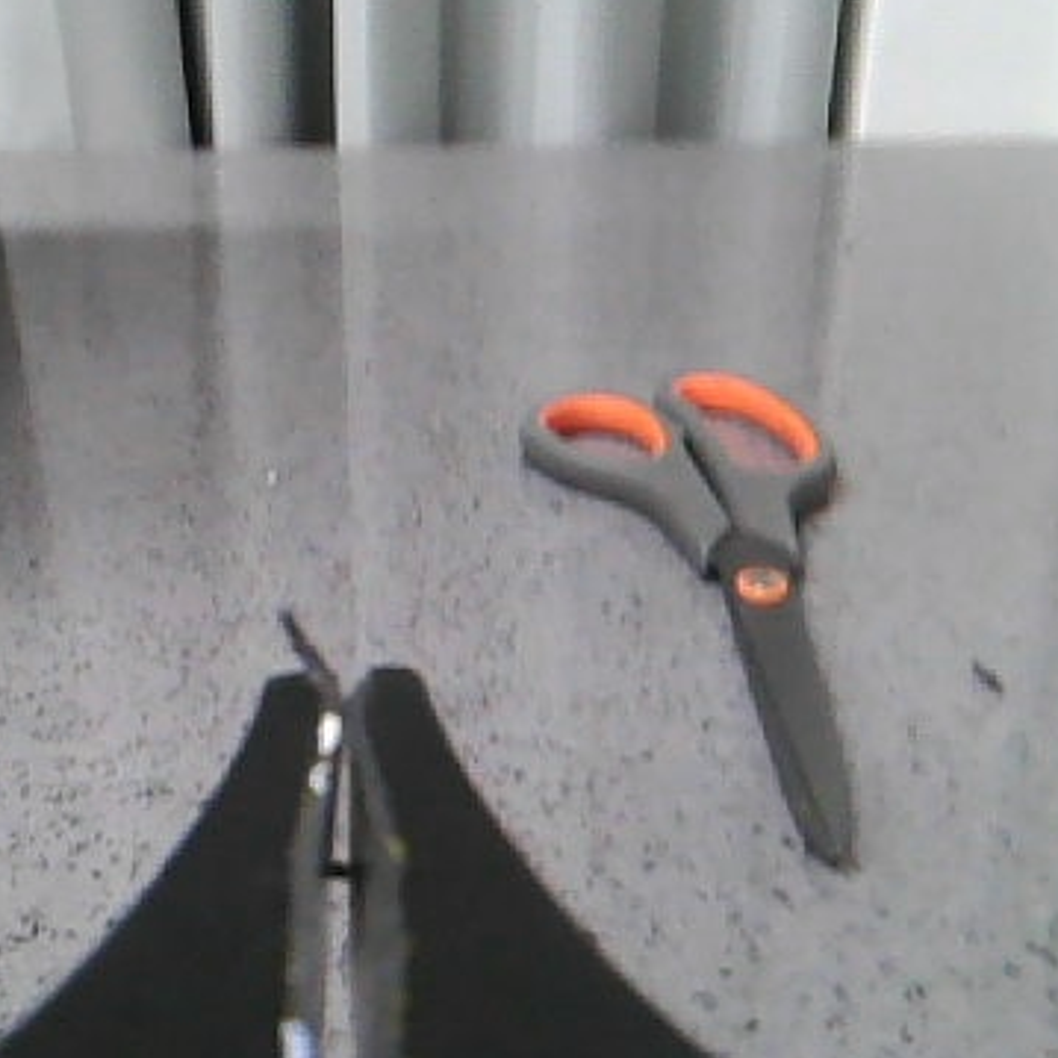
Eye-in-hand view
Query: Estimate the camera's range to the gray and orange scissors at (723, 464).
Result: 36.6 centimeters
